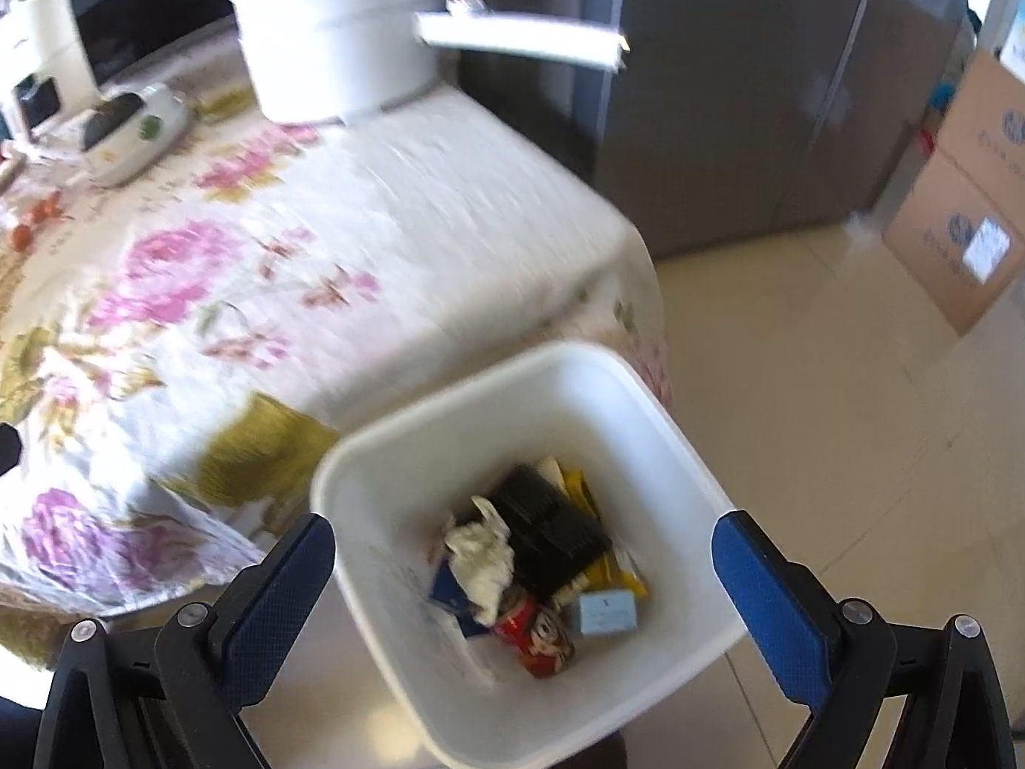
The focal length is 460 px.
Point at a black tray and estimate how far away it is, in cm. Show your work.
Position in the image: (548, 526)
Edges: (498, 480), (578, 576)
Size in pixels = √((578 - 498)² + (576 - 480)²) = 125 px
Real size ≈ 11.3 cm
Distance from the camera = focal length × real size / size in pixels = 460 × 11.3 / 125 = 41.6 cm
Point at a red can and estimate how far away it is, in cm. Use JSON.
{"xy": [537, 637], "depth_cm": 35.5}
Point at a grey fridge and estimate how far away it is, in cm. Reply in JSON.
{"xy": [745, 50], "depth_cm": 38.0}
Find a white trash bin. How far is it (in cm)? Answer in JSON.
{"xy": [635, 390], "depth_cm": 29.5}
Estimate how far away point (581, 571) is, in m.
0.386
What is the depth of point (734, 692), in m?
0.395
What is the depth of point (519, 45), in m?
0.336
